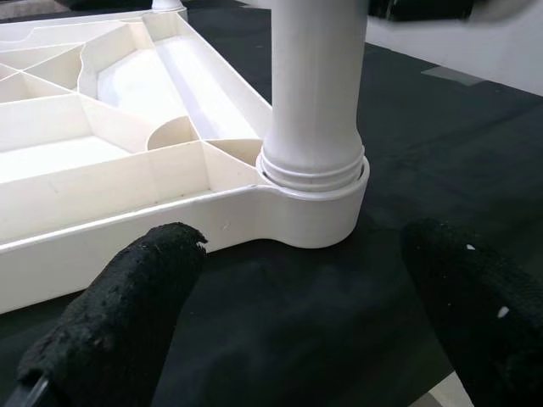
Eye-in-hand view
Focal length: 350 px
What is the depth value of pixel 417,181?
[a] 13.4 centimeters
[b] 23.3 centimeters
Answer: b
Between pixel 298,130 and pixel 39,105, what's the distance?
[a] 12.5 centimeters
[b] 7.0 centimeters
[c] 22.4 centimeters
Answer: c
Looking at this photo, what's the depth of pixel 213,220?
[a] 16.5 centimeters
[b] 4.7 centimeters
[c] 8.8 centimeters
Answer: a
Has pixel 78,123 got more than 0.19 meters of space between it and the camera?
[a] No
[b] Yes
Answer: b
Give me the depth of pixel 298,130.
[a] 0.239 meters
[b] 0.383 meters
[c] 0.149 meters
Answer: c
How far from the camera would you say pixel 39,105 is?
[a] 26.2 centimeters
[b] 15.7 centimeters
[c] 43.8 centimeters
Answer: a
